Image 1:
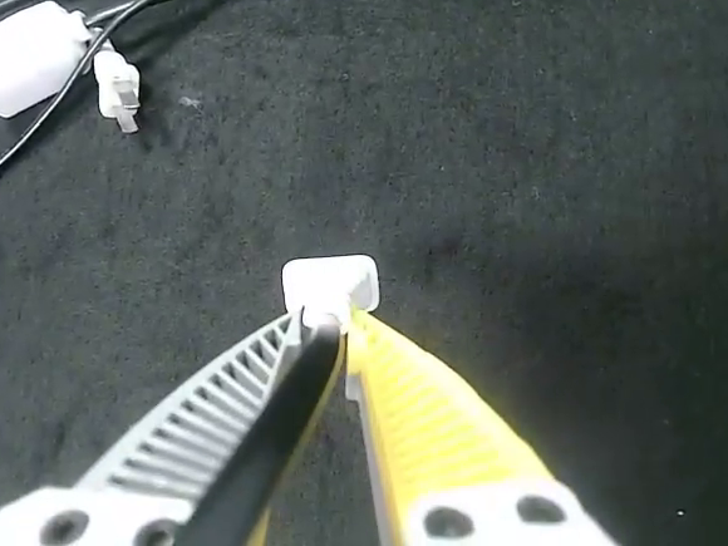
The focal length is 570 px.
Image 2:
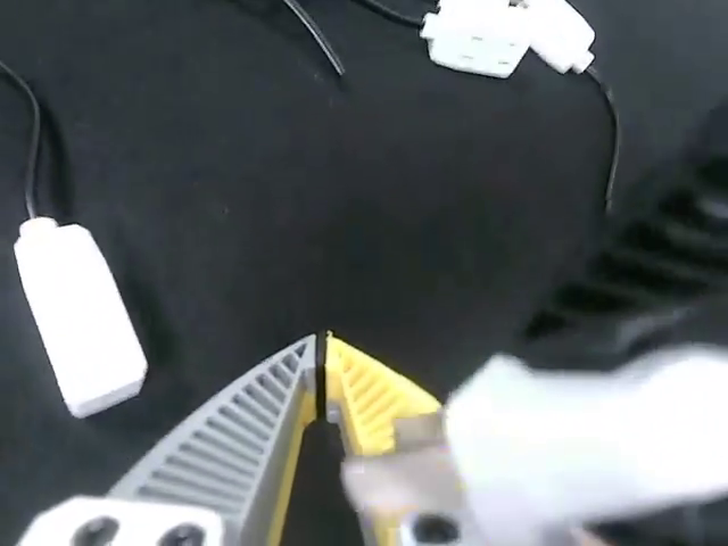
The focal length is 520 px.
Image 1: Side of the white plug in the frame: left.
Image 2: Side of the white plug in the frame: left.
